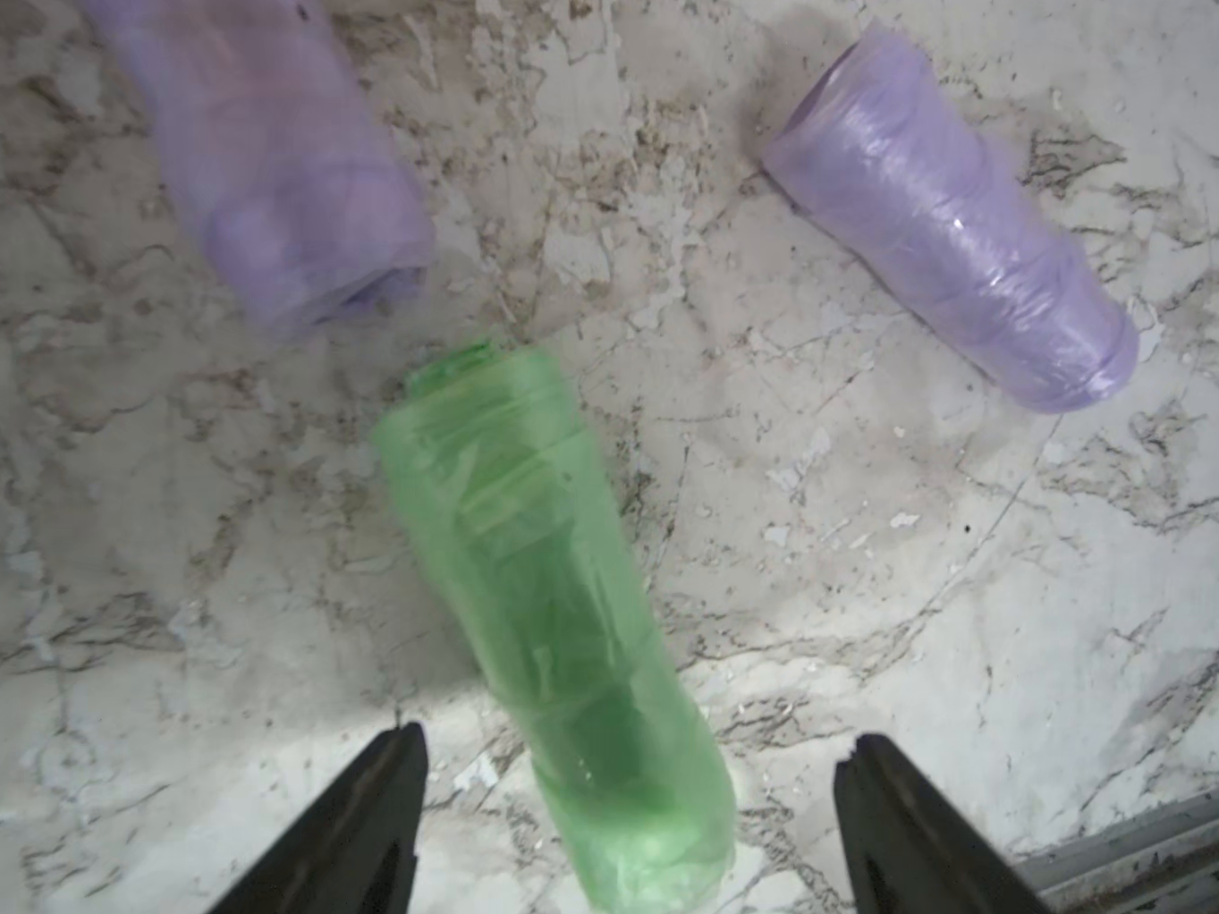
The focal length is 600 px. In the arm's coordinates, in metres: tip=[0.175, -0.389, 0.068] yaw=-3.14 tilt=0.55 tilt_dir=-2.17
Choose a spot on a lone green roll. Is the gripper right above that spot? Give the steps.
Lone green roll: pixel (541, 613)
Spot straight below the gripper: (590, 696)
Error right in the image ≈ -0.009 m
Error up in the image ≈ 0.016 m
Image right, in the arm's axes = (cos(yaw), sin(yaw)) = (cos(-3.14), sin(-3.14)) = (-1.000, -0.002)
Image up, in the arm's axes = (-sin(yaw), cos(yaw)) = (0.002, -1.000)
Move = error right · image right + error up · image up = -0.009 · (-1.000, -0.002) + 0.016 · (0.002, -1.000) = (0.009, -0.016) m
New position = tip + move = (0.175, -0.389) + (0.009, -0.016) = (0.184, -0.405) m
Length of the move = √(0.009² + (-0.016)²) = 0.018 m
Lined up (within 0.02 m)? 0.018 < 0.02, so yes
